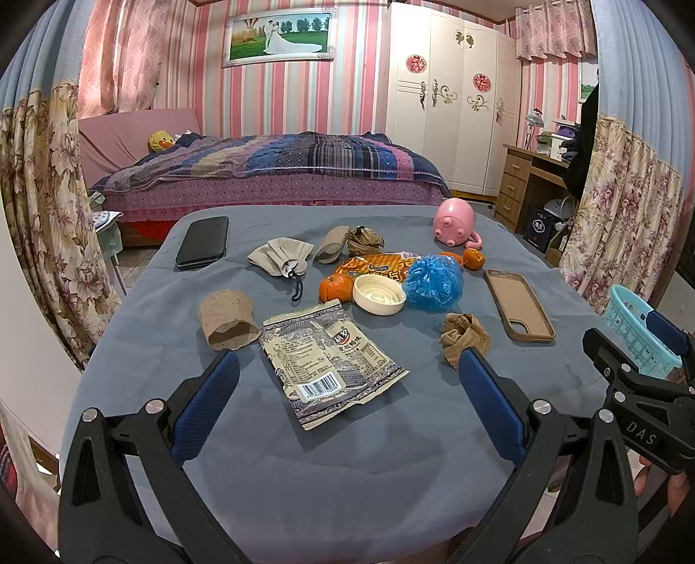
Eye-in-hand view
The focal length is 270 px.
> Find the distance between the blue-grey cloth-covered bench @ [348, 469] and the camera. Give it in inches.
That's 6 inches.
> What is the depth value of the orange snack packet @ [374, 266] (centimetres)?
Depth: 36 centimetres.
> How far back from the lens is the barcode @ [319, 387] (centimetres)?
Depth: 21 centimetres.
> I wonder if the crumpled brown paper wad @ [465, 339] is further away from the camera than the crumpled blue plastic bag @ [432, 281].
no
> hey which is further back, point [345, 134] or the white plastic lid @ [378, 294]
Point [345, 134] is the farther one.
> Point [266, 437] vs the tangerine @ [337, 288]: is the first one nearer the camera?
yes
